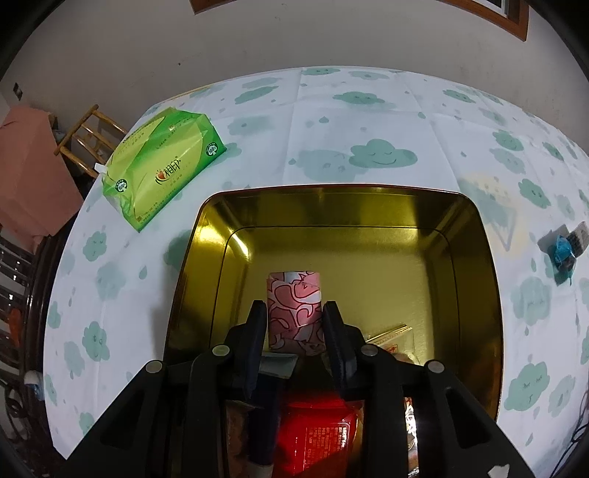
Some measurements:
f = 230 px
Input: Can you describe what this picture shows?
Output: A gripper reaches into an open container of packaged items on a table covered with a patterned cloth.
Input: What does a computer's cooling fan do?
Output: It moves air over or away from hot parts so they don't overheat.
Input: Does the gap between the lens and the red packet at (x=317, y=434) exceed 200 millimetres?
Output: No.
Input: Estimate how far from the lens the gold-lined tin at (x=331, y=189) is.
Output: 127 millimetres.
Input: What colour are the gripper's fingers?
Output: The gripper's fingers are black.
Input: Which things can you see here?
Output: I can see a gripper, a shiny open container, several packets, a soft plastic pack, a tablecloth and a wooden chair.
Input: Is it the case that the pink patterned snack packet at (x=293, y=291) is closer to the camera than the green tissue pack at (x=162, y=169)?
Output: Yes.
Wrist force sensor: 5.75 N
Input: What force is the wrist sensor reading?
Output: 5.75 N
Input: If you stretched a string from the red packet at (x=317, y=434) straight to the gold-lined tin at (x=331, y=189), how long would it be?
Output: 145 millimetres.
